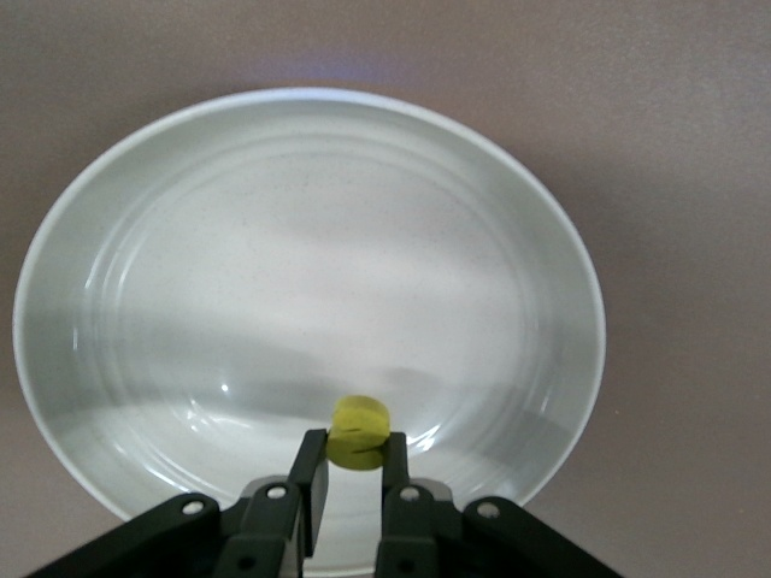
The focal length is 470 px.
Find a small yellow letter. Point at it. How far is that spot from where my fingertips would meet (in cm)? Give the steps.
Where the fingertips would meet: at (357, 460), depth ≈ 16.4 cm
Small yellow letter: at (360, 432), depth ≈ 14.6 cm
Ahead = object depth − fingertip depth = 14.6 − 16.4 = -1.8 cm
Right of the fingertips ≈ 0.2 cm
Down from the fingertips ≈ -1.5 cm
Distance = √(ahead² + right² + down²) = √((-1.8)² + 0.2² + (-1.5)²) = 2.4 cm
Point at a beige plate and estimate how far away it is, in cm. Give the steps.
Position in the image: (145, 217)
Opposite edges: (13, 309), (601, 292)
Span in pixels = √((601 − 13)² + (309 − 292)²) = 588 px
Physical span ≈ 18.3 cm
Depth = focal length × physical span ÷ span in pixels = 470 × 18.3 ÷ 588 = 14.6 cm
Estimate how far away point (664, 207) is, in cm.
16.7
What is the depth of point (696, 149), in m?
0.159
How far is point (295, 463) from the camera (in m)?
0.136
